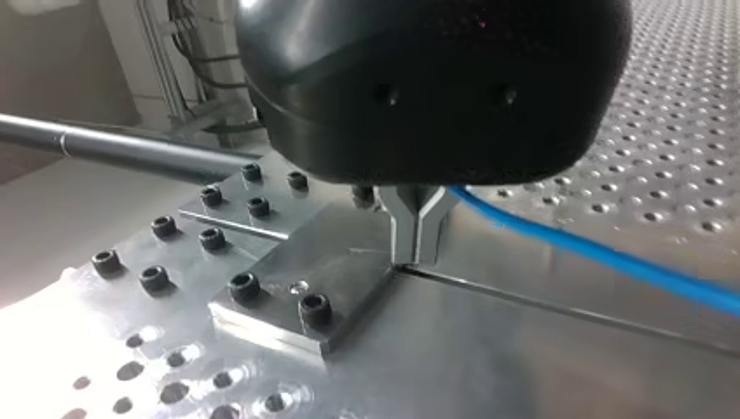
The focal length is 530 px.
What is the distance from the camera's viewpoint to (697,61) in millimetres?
382

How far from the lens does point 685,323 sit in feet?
0.524

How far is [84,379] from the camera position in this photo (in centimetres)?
16.2

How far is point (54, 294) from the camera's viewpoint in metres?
0.204

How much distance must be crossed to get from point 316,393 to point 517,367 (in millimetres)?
57

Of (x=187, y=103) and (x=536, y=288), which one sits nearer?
(x=536, y=288)

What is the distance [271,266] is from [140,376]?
0.058 metres

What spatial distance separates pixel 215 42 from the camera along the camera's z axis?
198.6cm

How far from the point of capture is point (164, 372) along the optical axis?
16.1 cm

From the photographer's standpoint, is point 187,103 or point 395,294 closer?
point 395,294

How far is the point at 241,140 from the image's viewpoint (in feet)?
7.130

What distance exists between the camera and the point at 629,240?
200 mm

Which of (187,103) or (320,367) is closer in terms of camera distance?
(320,367)

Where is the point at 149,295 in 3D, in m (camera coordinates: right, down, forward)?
(-0.084, 0.026, 0.197)

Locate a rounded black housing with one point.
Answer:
(437,79)

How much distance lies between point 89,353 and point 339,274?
85 mm

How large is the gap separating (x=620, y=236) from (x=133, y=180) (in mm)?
2063

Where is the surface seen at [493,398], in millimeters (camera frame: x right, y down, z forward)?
(31, 46, 142)
